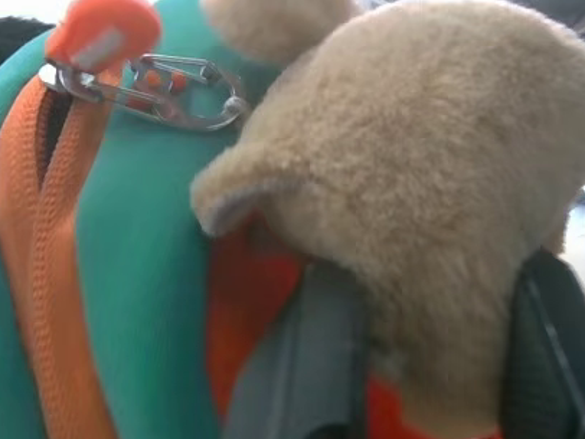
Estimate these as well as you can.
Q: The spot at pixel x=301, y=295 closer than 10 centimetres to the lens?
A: Yes.
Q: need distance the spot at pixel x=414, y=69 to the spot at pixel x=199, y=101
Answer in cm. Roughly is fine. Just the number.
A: 4
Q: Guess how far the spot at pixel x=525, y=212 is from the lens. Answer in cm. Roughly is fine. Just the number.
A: 7
